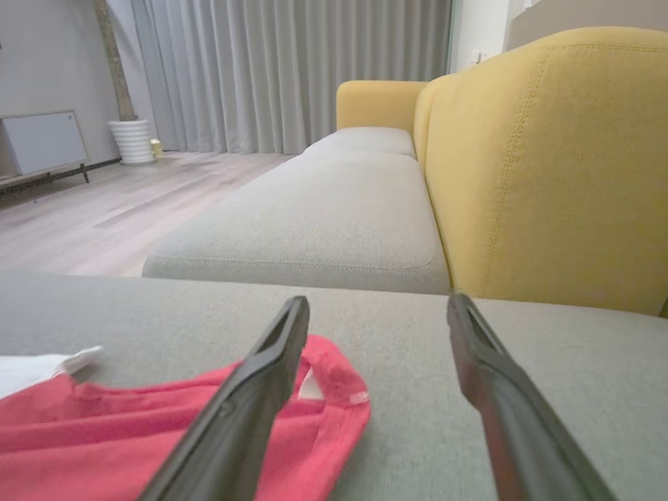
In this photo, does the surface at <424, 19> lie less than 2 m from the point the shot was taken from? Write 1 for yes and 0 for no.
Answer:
0
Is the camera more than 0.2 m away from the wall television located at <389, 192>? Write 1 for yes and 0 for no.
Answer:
I can't spot any wall television.
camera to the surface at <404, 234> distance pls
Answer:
0.65 m
